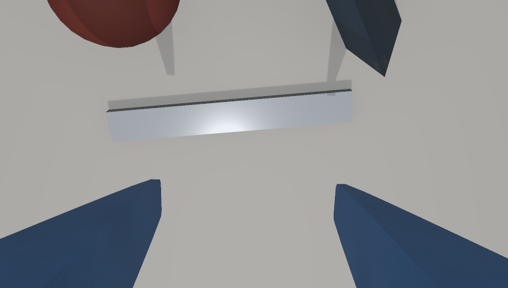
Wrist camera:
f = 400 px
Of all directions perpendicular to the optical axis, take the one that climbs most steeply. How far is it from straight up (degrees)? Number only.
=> 68
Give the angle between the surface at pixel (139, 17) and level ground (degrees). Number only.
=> 50
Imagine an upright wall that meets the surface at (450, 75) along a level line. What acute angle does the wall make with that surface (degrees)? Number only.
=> 90
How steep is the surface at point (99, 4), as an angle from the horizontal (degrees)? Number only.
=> 23
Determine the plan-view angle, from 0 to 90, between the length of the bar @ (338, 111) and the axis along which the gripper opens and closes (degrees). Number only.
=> 7
